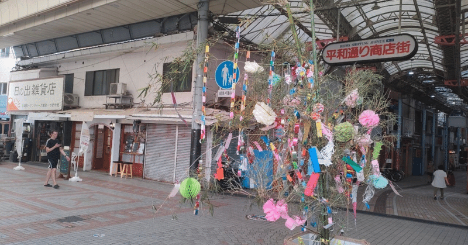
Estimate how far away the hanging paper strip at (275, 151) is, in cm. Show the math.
Edge pixels: (270, 142), (279, 161)
Actual size ≈ 20.1 cm
Size in pixels = √((279 − 270)² + (161 − 142)²) = 21 px
Focal length ≈ 360 px
Distance from the camera = focal length × actual size ÷ size in pixels = 360 × 20.1 ÷ 21 = 344.6 cm
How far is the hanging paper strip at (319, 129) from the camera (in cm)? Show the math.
Edge pixels: (318, 119), (319, 137)
Actual size ≈ 16.1 cm
Size in pixels = √((319 − 318)² + (137 − 119)²) = 18 px
Distance from the camera = focal length × actual size ÷ size in pixels = 360 × 16.1 ÷ 18 = 322.0 cm
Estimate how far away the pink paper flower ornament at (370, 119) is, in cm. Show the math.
Edge pixels: (361, 113), (377, 125)
Actual size ≈ 19.9 cm
Size in pixels = √((377 − 361)² + (125 − 113)²) = 20 px
Distance from the camera = focal length × actual size ÷ size in pixels = 360 × 19.9 ÷ 20 = 358.2 cm
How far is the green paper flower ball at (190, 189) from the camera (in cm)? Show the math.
Edge pixels: (179, 188), (200, 188)
Actual size ≈ 21.4 cm
Size in pixels = 200 − 179 = 21 px
Distance from the camera = focal length × actual size ÷ size in pixels = 360 × 21.4 ÷ 21 = 366.9 cm
